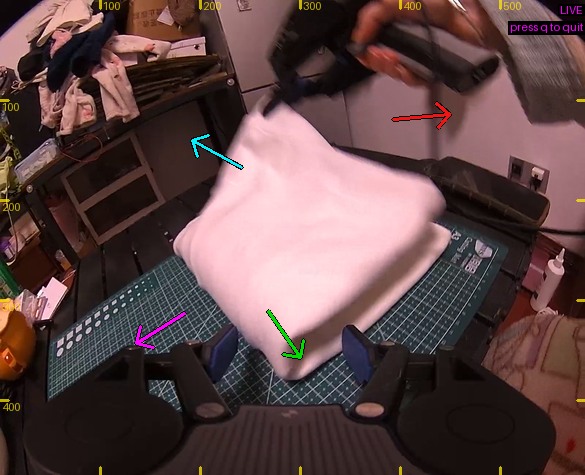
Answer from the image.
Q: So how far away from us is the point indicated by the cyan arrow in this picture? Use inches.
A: approx. 54.3 inches
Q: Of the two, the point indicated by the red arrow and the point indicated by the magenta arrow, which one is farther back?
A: the point indicated by the red arrow
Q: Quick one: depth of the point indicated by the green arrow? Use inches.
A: approx. 6.8 inches
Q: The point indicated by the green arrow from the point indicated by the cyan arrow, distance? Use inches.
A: approx. 60.9 inches
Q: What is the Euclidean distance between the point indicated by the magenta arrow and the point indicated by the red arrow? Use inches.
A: approx. 45.8 inches
